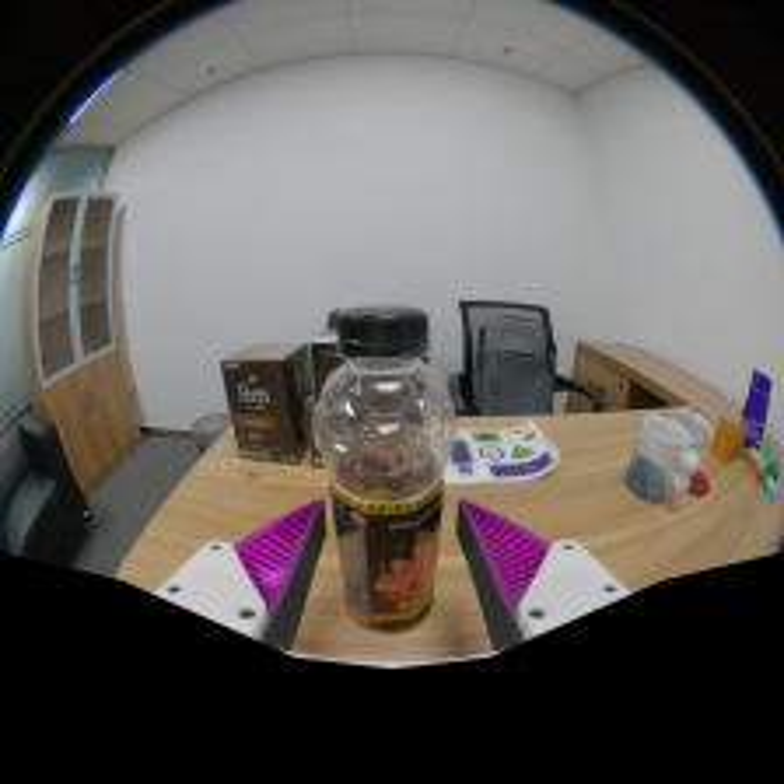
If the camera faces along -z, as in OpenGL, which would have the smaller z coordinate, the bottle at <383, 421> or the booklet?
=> the booklet
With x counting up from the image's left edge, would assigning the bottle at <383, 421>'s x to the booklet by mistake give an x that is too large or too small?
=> too small
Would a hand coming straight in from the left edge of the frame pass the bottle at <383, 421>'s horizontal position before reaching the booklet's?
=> yes
